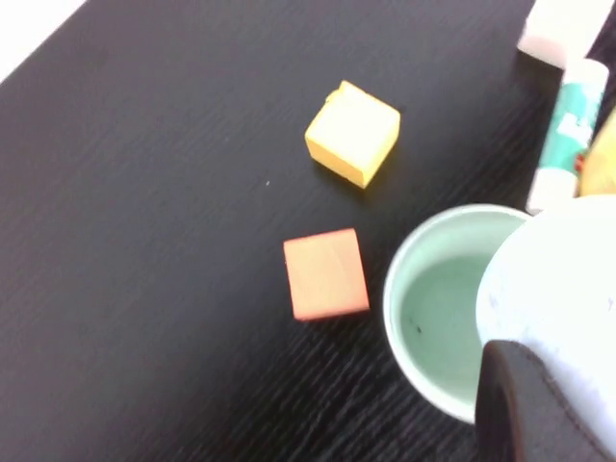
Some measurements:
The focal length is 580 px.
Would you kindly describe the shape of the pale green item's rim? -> Round
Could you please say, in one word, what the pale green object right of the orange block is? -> Cup
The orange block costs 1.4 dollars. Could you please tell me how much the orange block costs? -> The orange block costs 1.4 dollars.
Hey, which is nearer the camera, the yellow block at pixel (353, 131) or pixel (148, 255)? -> yellow block at pixel (353, 131)
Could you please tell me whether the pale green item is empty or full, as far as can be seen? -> It looks empty
